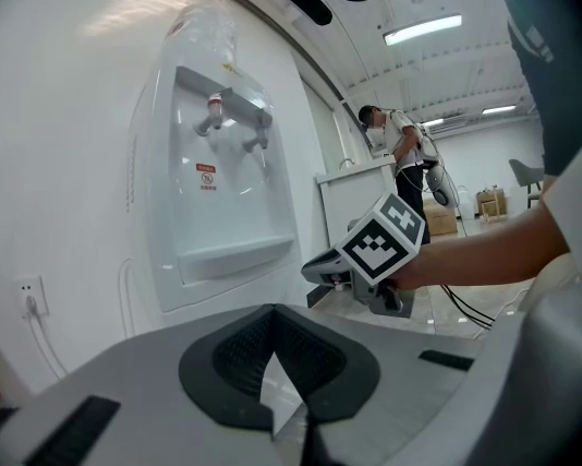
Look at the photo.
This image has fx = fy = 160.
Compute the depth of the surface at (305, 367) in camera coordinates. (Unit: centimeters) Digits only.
7.3
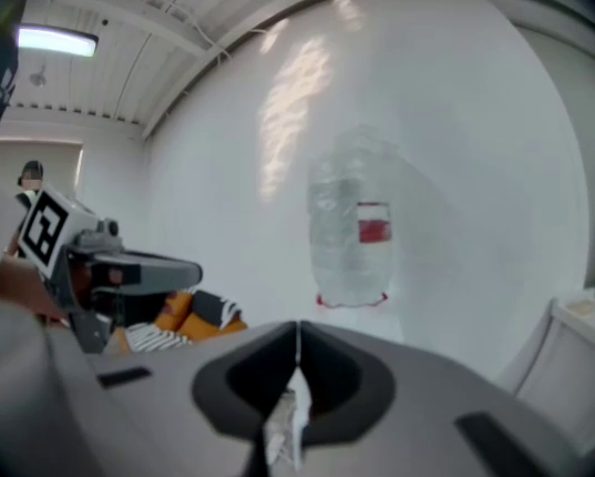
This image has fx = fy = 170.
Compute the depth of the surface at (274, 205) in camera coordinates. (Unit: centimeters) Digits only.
81.7
